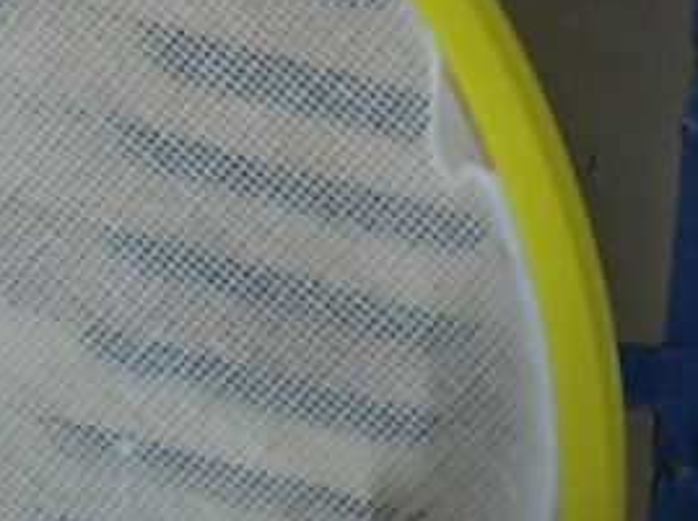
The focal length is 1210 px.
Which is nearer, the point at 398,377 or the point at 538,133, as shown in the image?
the point at 538,133

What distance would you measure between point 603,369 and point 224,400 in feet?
0.19

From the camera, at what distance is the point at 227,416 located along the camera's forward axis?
0.17 metres

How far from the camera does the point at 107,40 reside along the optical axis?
0.514 feet

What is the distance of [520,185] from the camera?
0.12m

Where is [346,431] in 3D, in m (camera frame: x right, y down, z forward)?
(0.000, 0.023, 0.163)

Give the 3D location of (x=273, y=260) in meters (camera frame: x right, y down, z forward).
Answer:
(-0.010, 0.000, 0.160)

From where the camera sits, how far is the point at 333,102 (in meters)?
0.15

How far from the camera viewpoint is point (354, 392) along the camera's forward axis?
0.530ft

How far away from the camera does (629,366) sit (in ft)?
0.61

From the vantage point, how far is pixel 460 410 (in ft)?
0.52

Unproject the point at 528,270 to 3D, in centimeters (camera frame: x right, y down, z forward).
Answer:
(1.9, 0.1, 12.5)

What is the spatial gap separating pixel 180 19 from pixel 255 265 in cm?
3.3

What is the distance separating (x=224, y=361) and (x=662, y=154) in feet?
0.23

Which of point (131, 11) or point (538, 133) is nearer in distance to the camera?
point (538, 133)

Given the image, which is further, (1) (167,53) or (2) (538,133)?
(1) (167,53)

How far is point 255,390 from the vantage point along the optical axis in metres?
0.16

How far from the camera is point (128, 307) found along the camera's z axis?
0.16 meters

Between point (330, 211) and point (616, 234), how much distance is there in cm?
5.0

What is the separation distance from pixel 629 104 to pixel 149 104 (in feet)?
0.23

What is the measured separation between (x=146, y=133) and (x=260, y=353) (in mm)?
33
